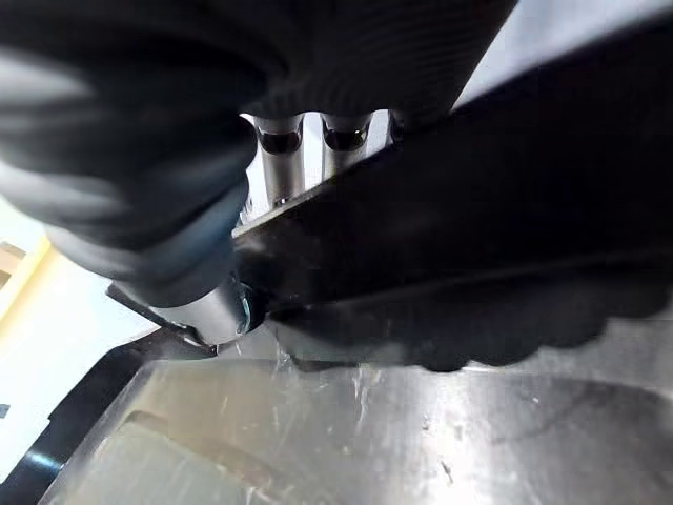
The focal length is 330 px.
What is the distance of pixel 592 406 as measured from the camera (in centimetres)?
8.0

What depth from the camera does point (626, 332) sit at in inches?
3.27

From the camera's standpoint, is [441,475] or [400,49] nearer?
[400,49]

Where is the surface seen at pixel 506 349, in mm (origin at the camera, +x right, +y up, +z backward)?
(55, -24, -99)

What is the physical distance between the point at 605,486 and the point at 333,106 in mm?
106

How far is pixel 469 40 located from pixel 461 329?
80mm

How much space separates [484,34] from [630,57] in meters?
0.03

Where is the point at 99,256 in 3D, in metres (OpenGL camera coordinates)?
(-0.046, 0.003, -0.070)

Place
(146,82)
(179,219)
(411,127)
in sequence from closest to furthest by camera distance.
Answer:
(146,82) < (179,219) < (411,127)

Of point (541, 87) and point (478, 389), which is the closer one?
point (541, 87)

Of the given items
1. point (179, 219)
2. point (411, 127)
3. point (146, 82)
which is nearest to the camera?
point (146, 82)

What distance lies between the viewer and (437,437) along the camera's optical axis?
103mm

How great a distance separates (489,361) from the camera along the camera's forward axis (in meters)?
0.10

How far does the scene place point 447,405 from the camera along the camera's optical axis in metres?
0.10

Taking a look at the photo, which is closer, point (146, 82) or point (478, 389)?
point (146, 82)

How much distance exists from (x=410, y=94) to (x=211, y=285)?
0.238ft

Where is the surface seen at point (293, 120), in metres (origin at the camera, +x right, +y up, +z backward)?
(-0.010, 0.054, -0.121)

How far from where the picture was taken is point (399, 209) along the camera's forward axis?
4.07 inches

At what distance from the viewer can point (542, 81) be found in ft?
0.22

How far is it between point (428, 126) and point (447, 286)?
0.06m

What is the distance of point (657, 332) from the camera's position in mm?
79

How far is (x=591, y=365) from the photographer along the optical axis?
0.08 m

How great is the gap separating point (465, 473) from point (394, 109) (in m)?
0.10
